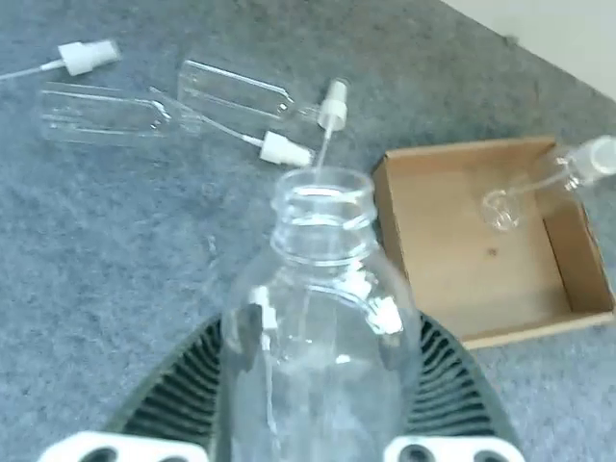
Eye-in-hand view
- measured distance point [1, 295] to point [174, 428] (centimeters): 28.4
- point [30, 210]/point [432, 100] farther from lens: point [432, 100]
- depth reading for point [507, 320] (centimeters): 34.8
